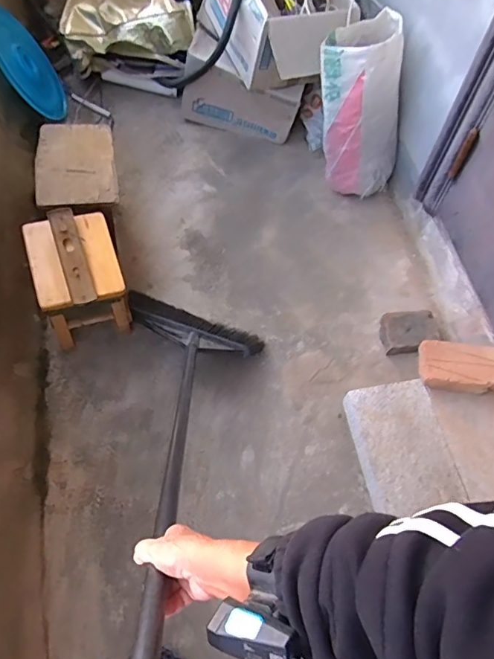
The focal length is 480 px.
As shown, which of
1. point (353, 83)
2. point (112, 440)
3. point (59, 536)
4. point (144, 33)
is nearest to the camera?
point (59, 536)

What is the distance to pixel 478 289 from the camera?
136.8 centimetres

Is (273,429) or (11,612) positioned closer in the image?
(11,612)

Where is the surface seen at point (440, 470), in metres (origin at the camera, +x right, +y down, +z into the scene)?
(0.452, 0.330, 1.120)

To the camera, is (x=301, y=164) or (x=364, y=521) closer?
(x=364, y=521)

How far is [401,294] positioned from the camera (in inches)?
60.66

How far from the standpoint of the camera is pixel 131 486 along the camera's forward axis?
3.836 ft

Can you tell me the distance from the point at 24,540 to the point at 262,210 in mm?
1155

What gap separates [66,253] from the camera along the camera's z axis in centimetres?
115.6

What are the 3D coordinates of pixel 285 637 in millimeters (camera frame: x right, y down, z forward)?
(27, 217, 329)

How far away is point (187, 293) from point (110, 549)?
726 millimetres

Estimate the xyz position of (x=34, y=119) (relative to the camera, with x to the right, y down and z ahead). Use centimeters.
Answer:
(-67.7, -66.6, 157.0)

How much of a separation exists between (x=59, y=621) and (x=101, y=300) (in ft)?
2.36

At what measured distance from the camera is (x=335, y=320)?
146.1 cm

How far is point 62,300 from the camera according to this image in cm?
111.3

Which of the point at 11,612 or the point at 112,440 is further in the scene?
the point at 112,440

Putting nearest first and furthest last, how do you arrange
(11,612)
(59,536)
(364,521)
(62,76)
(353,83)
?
(364,521)
(11,612)
(59,536)
(353,83)
(62,76)

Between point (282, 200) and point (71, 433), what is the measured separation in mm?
1004

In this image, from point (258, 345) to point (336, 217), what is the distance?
0.56 m

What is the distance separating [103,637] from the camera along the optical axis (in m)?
1.03

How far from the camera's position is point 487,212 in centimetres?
128.0

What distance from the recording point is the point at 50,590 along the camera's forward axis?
3.406 ft

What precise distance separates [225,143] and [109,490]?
1217 millimetres
